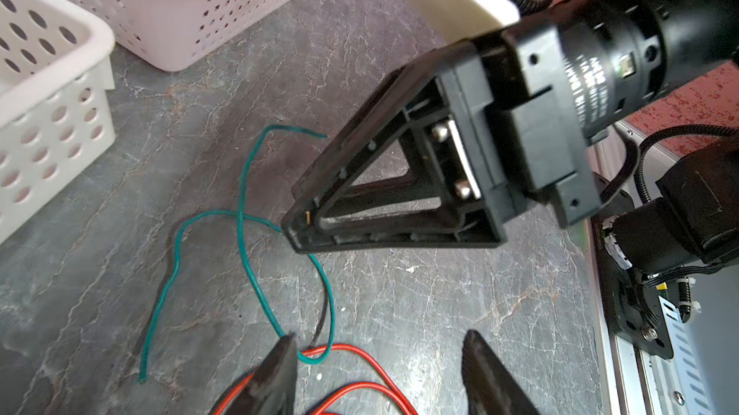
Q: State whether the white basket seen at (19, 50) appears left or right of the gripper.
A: Left
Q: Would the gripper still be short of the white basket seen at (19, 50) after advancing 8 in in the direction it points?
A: No
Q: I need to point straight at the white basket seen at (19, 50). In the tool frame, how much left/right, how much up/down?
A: 7.9 in to the left; 2.5 in up
